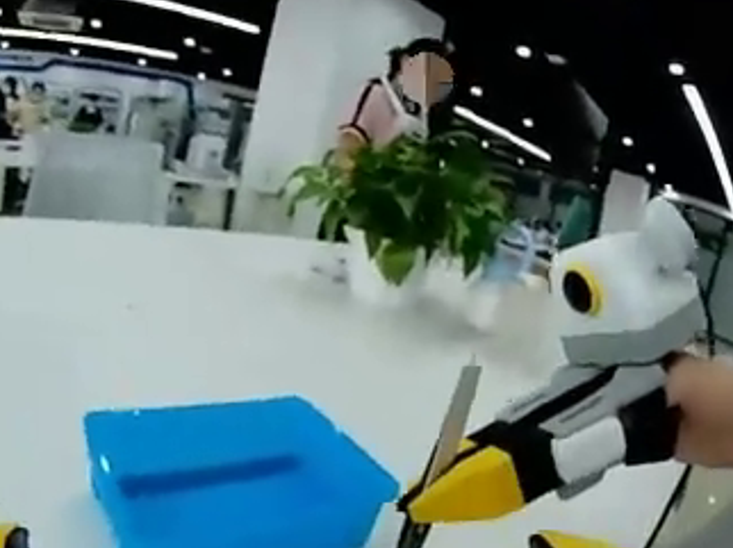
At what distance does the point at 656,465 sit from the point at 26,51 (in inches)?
211.81

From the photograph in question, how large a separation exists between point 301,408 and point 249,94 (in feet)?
16.352

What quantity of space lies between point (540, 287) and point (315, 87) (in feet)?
9.199

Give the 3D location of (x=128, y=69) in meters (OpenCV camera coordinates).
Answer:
(-2.296, -2.122, 4.085)

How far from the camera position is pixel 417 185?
757 mm

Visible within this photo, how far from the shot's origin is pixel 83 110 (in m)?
3.965

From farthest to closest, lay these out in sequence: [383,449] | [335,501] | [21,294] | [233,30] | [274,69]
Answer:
[233,30], [274,69], [21,294], [383,449], [335,501]

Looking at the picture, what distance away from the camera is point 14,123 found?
3622 millimetres

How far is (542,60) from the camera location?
3.835 m

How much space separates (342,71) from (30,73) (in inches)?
126.83

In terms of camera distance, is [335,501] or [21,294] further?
[21,294]

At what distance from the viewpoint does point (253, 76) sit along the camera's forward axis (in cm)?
461.4

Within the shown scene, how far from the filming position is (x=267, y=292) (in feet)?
2.581

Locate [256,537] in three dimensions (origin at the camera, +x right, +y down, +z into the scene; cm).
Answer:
(-5.1, 13.2, 20.9)

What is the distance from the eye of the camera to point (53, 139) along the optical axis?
1.377 m

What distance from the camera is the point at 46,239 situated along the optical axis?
75.6 centimetres

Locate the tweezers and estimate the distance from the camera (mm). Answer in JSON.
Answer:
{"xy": [433, 474], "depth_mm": 205}

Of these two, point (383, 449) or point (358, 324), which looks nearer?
point (383, 449)
